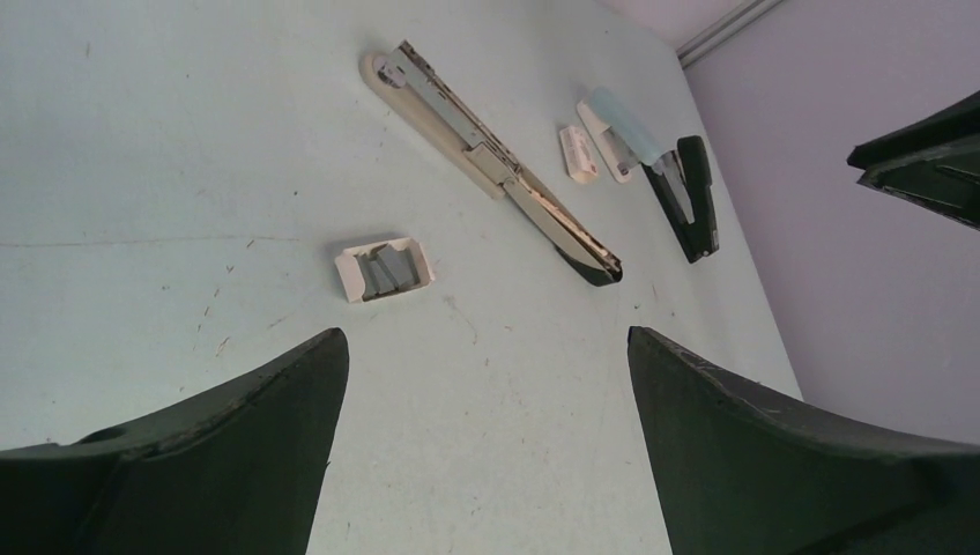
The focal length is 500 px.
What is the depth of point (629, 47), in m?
0.73
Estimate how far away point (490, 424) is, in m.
0.35
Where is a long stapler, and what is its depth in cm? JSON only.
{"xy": [399, 75], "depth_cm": 37.3}
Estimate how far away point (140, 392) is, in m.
0.23
